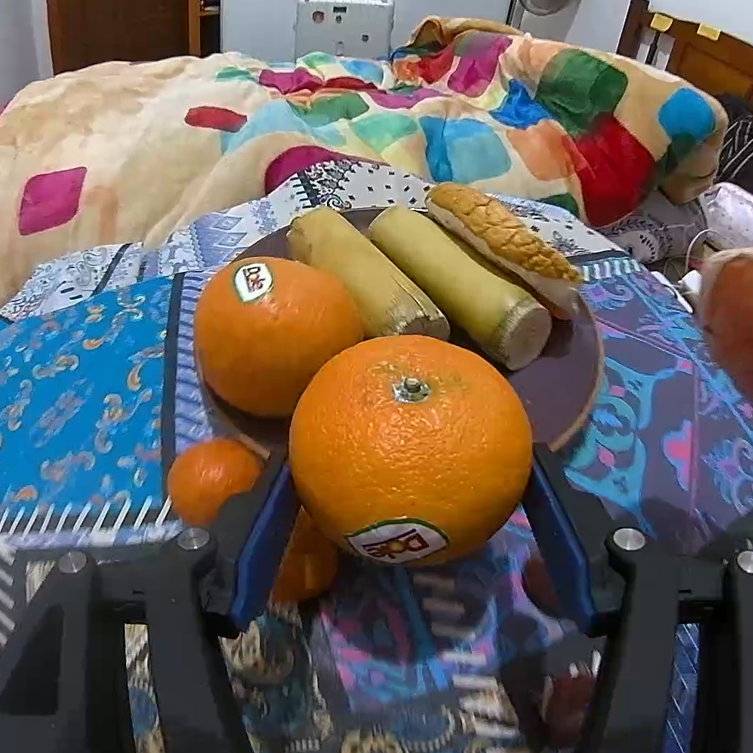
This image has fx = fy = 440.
Question: Would lifting the pomelo wedge straight up in the picture leave it on the right side of the image?
Answer: Yes.

Question: Assuming they are the same real size, which would fill less of this camera's frame, the large orange at (410, 448) or the pomelo wedge?
Answer: The pomelo wedge.

Question: The pomelo wedge sits toward which compass direction, east or west, if this photo was taken with the camera level and looking north?
Answer: East.

